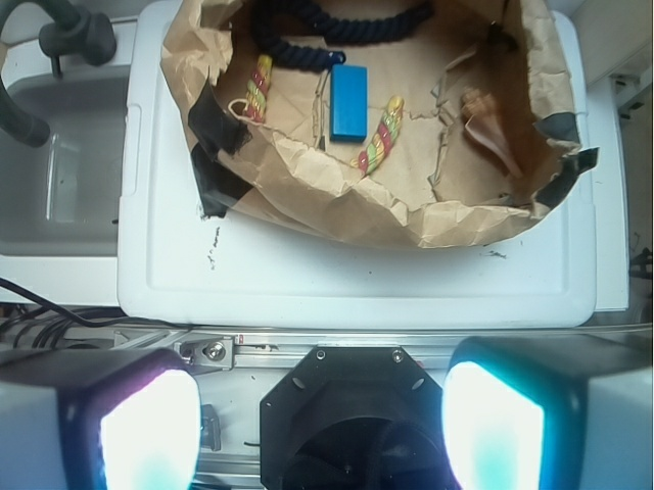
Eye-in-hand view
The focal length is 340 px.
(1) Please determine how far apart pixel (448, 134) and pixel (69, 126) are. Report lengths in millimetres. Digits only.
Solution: 344
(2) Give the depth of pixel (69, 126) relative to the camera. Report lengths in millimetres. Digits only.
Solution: 299
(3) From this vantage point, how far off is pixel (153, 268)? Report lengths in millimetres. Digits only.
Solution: 278
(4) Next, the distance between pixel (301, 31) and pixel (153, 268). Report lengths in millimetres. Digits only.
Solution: 235
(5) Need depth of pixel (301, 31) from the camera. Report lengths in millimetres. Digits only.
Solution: 274
